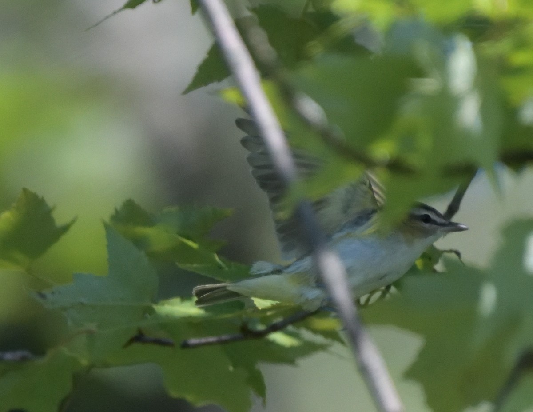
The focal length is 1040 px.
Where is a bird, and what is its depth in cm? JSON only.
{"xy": [340, 229], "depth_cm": 59.7}
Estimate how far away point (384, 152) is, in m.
0.298
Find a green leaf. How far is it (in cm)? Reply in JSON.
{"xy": [178, 237], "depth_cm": 44.8}
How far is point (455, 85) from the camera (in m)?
0.291
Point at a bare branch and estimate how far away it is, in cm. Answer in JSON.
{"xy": [247, 332], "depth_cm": 43.7}
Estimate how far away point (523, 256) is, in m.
0.294
